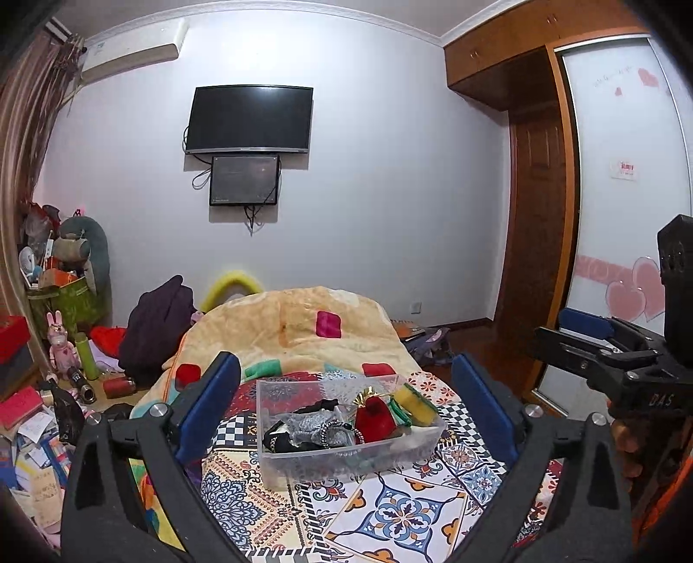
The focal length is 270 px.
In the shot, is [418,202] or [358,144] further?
[418,202]

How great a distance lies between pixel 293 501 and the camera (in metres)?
0.24

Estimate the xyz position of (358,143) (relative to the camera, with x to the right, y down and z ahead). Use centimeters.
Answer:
(7.7, -87.6, 154.8)

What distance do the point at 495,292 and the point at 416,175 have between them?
1329 millimetres

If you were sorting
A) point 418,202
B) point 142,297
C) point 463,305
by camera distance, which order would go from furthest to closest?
point 463,305 > point 418,202 > point 142,297

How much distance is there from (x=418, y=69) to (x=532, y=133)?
1.08 meters

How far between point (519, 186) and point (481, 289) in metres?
1.00

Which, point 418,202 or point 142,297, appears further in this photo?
point 418,202

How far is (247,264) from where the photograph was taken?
60.33 inches

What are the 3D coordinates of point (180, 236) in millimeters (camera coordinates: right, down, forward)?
(-992, -258, 1355)

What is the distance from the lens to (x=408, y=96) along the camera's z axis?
5.088 feet

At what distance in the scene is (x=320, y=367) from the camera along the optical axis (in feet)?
2.05

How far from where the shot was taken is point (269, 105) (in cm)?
125.4

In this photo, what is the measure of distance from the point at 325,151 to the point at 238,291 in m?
1.01

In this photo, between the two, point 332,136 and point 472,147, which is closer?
point 332,136

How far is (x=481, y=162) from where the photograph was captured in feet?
6.16

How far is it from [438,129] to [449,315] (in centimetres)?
151.4

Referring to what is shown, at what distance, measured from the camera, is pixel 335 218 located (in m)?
1.63

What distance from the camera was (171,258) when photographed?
4.476ft

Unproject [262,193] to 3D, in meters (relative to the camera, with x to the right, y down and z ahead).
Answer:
(-0.471, -0.484, 1.384)

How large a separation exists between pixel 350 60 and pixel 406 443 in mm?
2021

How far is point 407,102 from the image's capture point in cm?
156.4

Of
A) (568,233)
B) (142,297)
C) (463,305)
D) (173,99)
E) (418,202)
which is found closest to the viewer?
(142,297)
